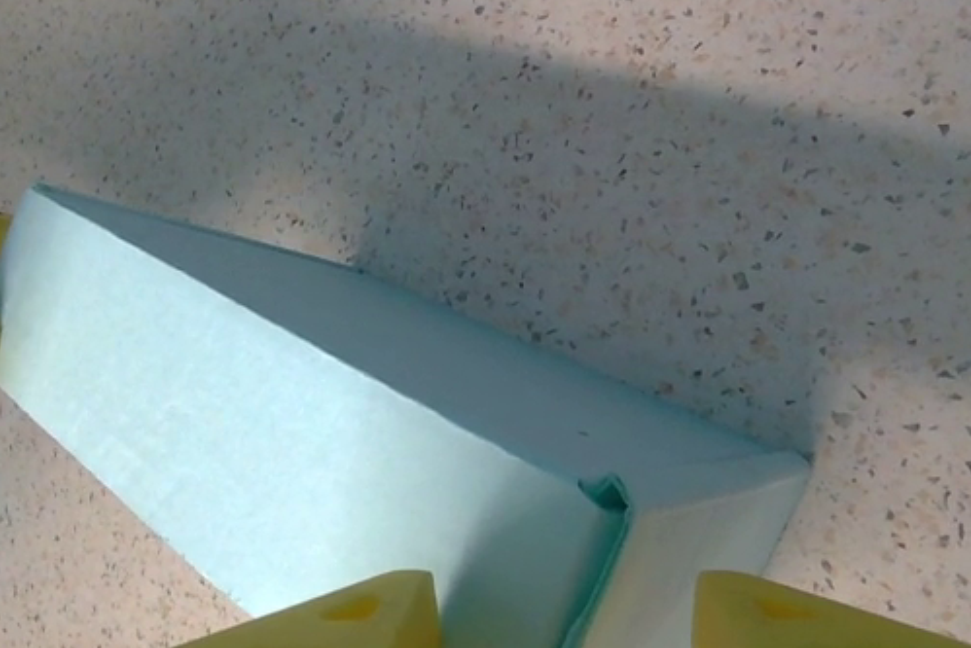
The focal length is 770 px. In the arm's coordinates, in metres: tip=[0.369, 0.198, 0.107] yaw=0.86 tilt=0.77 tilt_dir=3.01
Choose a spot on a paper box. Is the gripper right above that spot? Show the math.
Paper box: at (314, 429)
Where the gripper would land: (564, 608)
Gap right in the image ≈ -0.039 m
Gap up in the image ≈ 0.022 m
Image right, in the arm's axes = (cos(yaw), sin(yaw)) = (cos(0.86), sin(0.86)) = (0.652, 0.758)
Image up, in the arm's axes = (-sin(yaw), cos(yaw)) = (-0.758, 0.652)
Move = gap right × image right + gap up × image up = -0.039 × (0.652, 0.758) + 0.022 × (-0.758, 0.652) = (-0.042, -0.015) m
Goal = tip + move = (0.369, 0.198) + (-0.042, -0.015) = (0.327, 0.183) m
Length of the move = √((-0.042)² + (-0.015)²) = 0.045 m
Lined up (within 0.02 m)? 0.045 ≥ 0.02, so no
